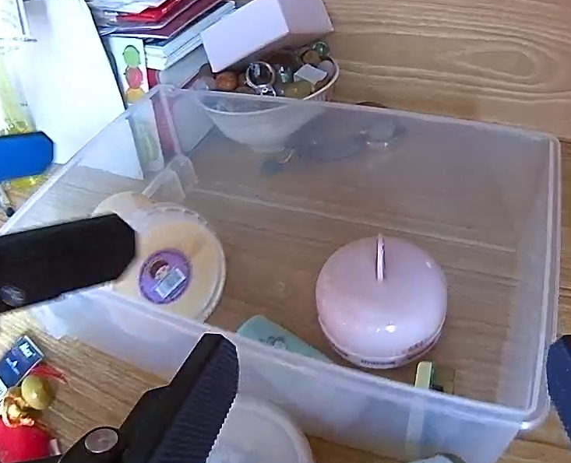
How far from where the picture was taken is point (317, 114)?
0.893ft

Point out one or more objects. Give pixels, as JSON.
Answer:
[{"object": "clear plastic storage bin", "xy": [542, 247]}]

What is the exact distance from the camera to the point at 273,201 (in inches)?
12.79

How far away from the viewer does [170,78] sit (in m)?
0.335

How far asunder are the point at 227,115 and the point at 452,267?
174 millimetres

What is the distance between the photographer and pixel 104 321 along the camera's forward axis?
7.99 inches

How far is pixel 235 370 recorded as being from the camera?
113mm

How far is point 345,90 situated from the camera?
39.1cm

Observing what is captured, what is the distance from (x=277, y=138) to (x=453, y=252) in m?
0.133

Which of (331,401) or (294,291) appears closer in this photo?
(331,401)

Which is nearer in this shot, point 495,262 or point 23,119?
point 495,262

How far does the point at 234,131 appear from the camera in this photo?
32.8 cm

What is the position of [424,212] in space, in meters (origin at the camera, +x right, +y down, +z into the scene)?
(0.085, -0.012, 0.288)

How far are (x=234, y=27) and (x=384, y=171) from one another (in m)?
0.149

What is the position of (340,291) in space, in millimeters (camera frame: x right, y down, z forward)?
(24, 27, 215)

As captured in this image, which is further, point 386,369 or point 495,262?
point 495,262

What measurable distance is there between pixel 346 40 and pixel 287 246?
18.0cm

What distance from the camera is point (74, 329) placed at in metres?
0.247
